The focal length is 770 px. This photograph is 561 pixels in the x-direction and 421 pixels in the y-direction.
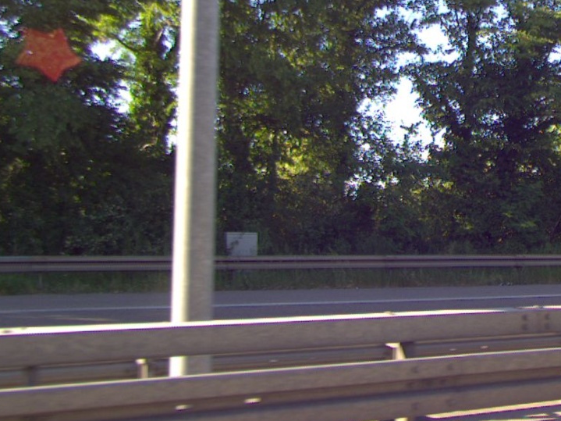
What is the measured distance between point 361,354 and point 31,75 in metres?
14.8

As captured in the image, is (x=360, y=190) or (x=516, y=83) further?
(x=516, y=83)

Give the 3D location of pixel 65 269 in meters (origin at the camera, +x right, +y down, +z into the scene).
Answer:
(-4.53, 1.26, 18.04)

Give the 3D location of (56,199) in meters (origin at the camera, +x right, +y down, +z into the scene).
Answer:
(-5.34, -0.25, 20.41)

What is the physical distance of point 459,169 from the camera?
80.7 ft

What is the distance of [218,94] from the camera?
21.6 metres

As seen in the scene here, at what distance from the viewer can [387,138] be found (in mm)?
23070

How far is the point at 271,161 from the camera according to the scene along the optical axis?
22813 mm

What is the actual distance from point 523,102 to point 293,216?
842 cm

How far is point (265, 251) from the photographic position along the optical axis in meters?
18.5

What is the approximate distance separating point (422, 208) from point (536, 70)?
19.4 ft

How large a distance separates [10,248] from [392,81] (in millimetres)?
12815

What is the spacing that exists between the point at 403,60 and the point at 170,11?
22643 mm

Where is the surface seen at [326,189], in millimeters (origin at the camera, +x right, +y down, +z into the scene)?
(1380, -600, 22616)

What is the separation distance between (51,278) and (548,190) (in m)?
16.1

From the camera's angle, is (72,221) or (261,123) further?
(261,123)

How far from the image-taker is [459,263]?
20162 millimetres

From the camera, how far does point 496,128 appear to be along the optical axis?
26.5 m

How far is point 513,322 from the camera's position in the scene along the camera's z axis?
4679 millimetres

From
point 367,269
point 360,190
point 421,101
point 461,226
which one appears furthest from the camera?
point 421,101

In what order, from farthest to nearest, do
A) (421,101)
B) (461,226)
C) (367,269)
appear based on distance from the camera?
(421,101), (461,226), (367,269)

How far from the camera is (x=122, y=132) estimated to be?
20633 millimetres

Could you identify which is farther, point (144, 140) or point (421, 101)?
point (421, 101)
